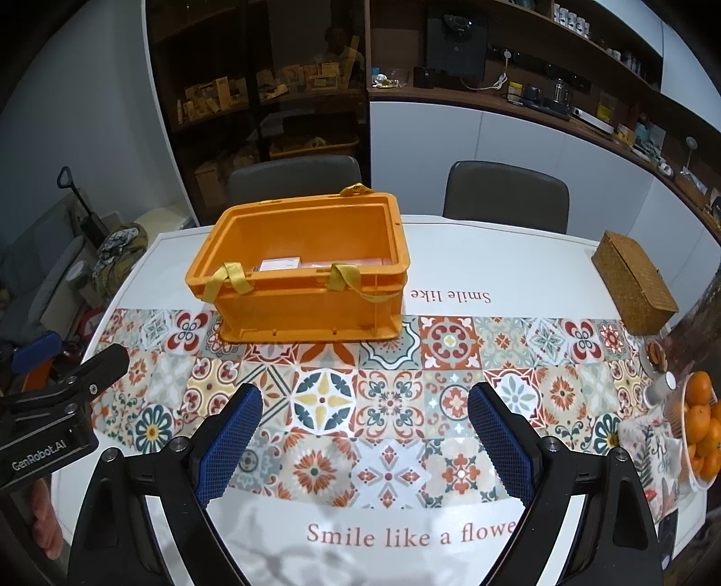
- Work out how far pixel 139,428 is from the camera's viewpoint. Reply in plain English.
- That's 0.32m.
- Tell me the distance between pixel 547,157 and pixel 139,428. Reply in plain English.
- I get 1.46m.
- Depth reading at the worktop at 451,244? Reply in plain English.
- Around 0.57m.
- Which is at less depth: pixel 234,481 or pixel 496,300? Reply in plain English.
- I'd say pixel 234,481.
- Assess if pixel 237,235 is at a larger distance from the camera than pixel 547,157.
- no
